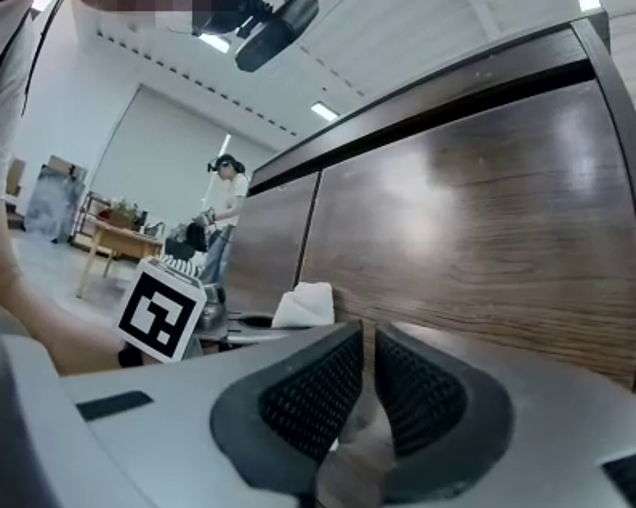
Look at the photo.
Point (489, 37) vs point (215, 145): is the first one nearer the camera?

Yes

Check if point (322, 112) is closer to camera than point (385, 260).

No

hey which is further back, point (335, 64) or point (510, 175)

Point (335, 64)

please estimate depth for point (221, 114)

3.69 m

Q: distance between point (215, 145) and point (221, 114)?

0.54 m

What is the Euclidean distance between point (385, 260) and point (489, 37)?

2.58 m

